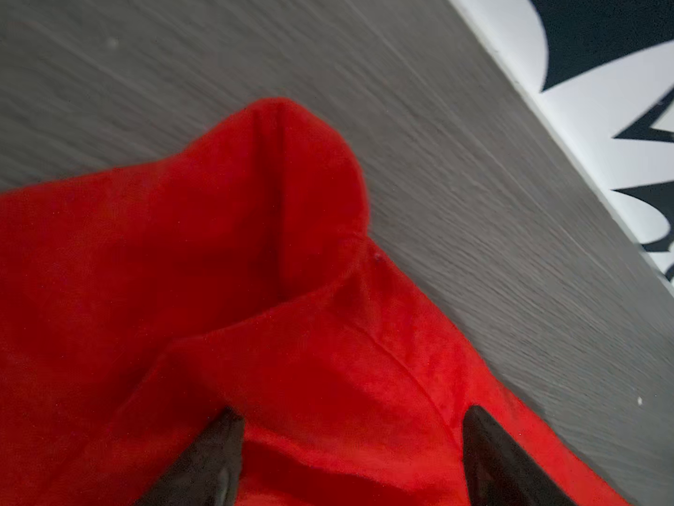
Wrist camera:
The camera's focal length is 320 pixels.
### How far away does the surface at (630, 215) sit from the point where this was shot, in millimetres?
Estimated at 287 mm.

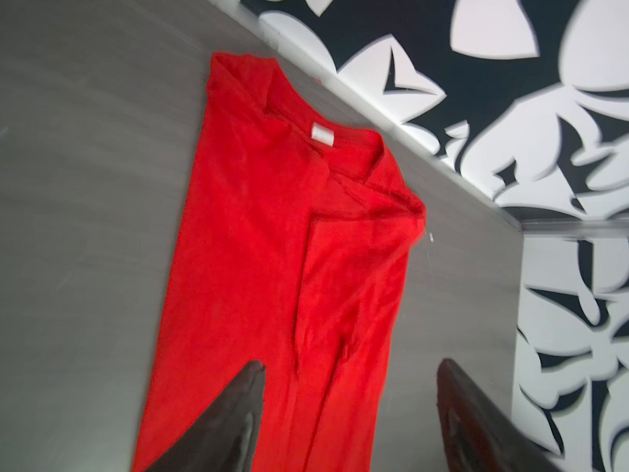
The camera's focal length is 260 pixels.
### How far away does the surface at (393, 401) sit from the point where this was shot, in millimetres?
Estimated at 362 mm.

